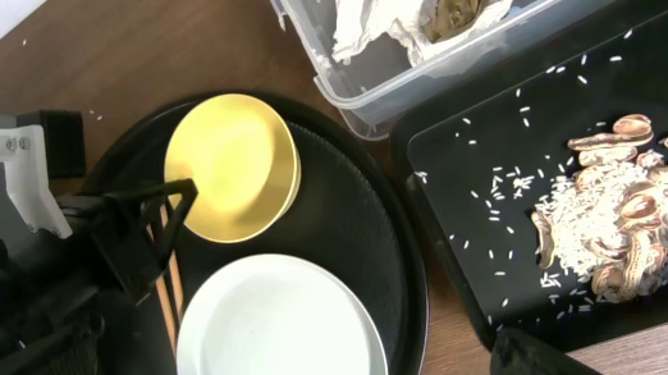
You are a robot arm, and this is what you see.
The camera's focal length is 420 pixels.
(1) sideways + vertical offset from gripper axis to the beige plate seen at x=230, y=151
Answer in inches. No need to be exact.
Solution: left 2 inches, down 2 inches
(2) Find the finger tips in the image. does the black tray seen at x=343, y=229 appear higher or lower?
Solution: higher
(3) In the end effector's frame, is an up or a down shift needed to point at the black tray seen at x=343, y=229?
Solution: down
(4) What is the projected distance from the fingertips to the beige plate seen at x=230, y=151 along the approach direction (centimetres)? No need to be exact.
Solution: 29 centimetres
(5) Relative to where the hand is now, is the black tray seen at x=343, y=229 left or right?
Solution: right
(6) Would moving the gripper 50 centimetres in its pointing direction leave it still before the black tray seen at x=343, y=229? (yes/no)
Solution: no
